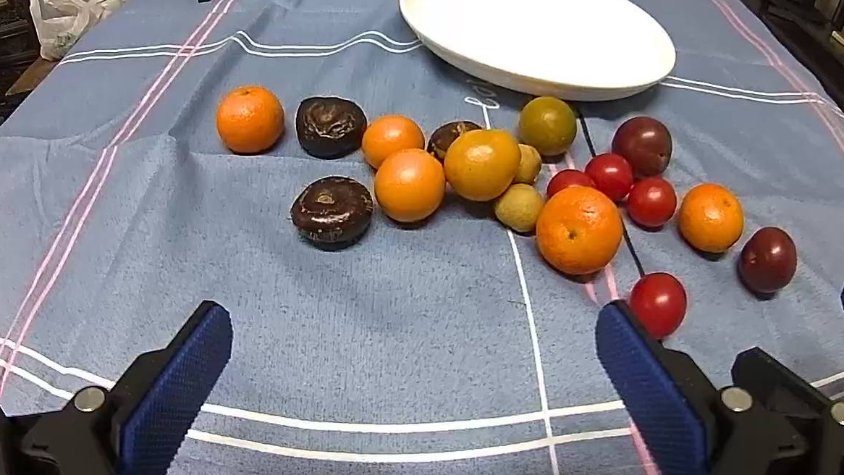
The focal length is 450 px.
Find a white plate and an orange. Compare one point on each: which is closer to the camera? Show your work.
White plate: at (529, 30), depth ≈ 39.7 cm
Orange: at (577, 226), depth ≈ 20.1 cm
Depths: 20.1 < 39.7
Closer to the camera: orange
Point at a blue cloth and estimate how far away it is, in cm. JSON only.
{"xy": [412, 458], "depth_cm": 15.5}
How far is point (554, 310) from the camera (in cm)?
20.0
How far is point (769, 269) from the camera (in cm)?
18.8
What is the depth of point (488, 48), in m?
0.365
